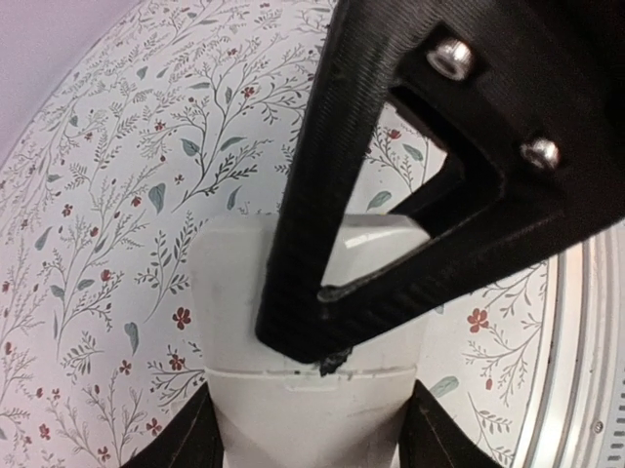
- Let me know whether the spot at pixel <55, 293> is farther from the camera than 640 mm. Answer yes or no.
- no
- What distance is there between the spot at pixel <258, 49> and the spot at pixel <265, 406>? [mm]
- 406 mm
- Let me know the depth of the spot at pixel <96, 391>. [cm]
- 22.2 cm
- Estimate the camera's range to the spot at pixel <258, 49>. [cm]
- 37.4 cm
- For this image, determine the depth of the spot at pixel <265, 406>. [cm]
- 7.9 cm
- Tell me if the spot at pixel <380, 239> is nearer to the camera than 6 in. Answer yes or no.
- yes
